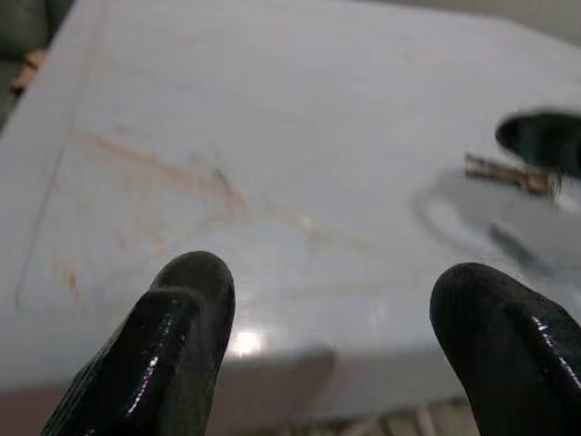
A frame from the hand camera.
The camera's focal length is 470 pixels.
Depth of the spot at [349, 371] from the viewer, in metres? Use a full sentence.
Seen from the camera, the spot at [349, 371] lies at a depth of 0.166m.
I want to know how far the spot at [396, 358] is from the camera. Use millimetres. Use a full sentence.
The distance between the lens and the spot at [396, 358] is 168mm.
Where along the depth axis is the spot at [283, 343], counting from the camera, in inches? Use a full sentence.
The distance between the lens and the spot at [283, 343] is 6.4in.
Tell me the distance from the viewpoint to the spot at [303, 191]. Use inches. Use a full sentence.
The spot at [303, 191] appears at a camera distance of 9.9in.
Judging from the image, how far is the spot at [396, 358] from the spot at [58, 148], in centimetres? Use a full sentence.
The distance from the spot at [396, 358] to the spot at [58, 148] is 21.0cm.
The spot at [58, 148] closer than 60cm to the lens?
yes
